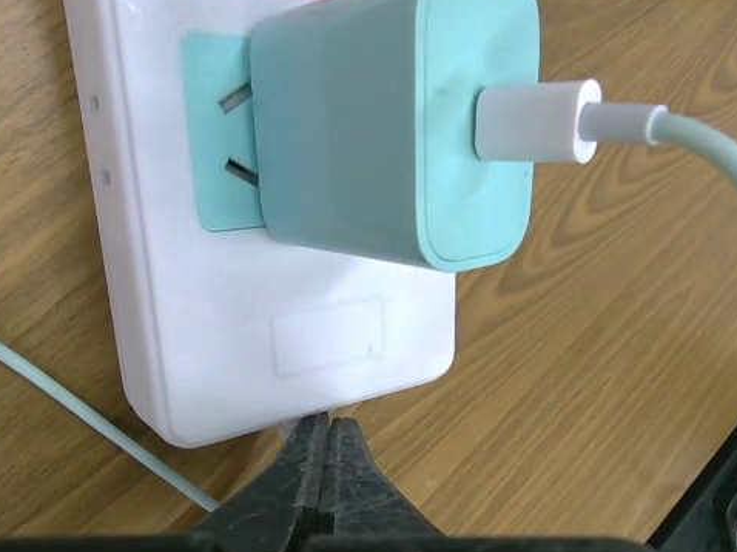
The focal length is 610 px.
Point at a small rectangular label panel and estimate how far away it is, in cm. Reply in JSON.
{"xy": [327, 338], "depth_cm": 13.1}
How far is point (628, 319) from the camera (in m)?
0.25
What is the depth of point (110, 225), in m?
0.11
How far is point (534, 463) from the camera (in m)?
0.24
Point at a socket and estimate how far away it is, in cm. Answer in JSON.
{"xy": [275, 352], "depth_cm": 12.5}
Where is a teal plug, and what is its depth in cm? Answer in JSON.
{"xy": [389, 127], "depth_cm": 8.4}
